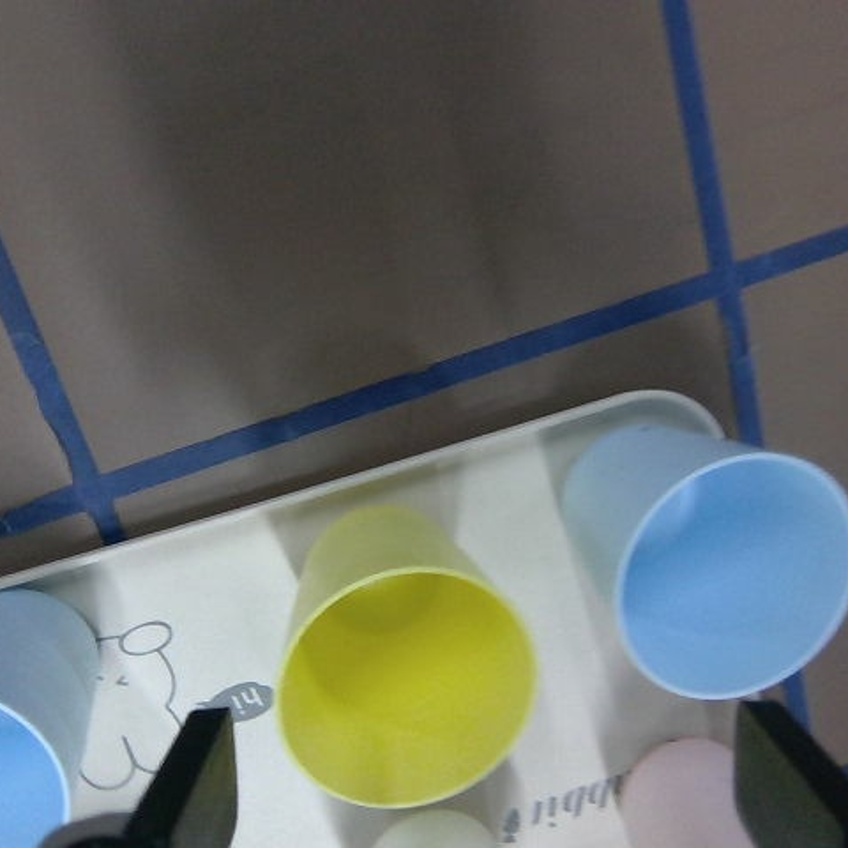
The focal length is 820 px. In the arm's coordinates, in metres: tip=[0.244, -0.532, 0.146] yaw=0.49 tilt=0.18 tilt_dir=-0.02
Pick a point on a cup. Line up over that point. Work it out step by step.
Cup: at (408, 670)
Spot straight below the gripper: (395, 517)
Error right in the image ≈ 0.001 m
Error up in the image ≈ -0.048 m
Image right, in the arm's axes = (cos(yaw), sin(yaw)) = (cos(0.49), sin(0.49)) = (0.882, 0.471)
Image up, in the arm's axes = (-sin(yaw), cos(yaw)) = (-0.471, 0.882)
Move = error right · image right + error up · image up = 0.001 · (0.882, 0.471) + (-0.048) · (-0.471, 0.882) = (0.023, -0.042) m
New position = tip + move = (0.244, -0.532) + (0.023, -0.042) = (0.267, -0.574) m
Distance to move = √(0.023² + (-0.042)²) = 0.048 m
Already lined up (within 0.02 m)? 0.048 ≥ 0.02, so no
